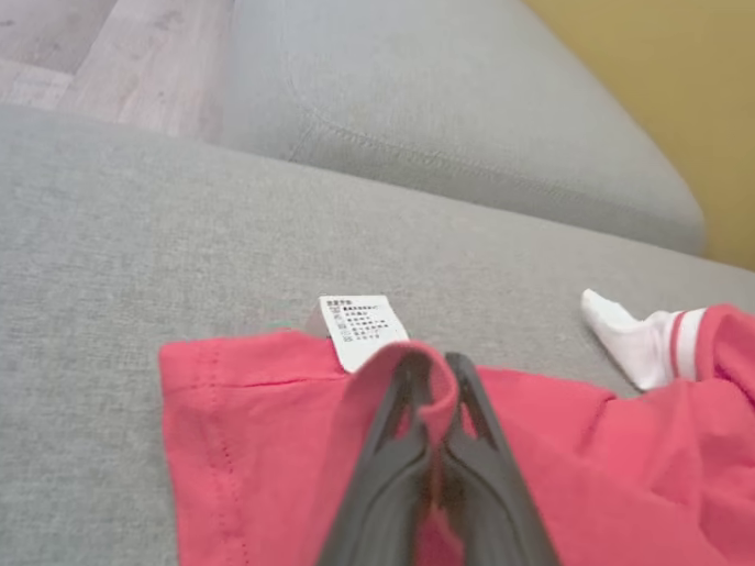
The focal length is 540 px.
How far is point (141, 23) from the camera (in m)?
1.153
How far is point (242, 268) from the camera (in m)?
0.228
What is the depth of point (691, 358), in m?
0.250
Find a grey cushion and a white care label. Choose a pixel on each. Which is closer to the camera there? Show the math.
Grey cushion: pixel (404, 81), depth ~ 52.6 cm
White care label: pixel (361, 321), depth ~ 18.7 cm
Compare the depths: 18.7 < 52.6
Answer: white care label
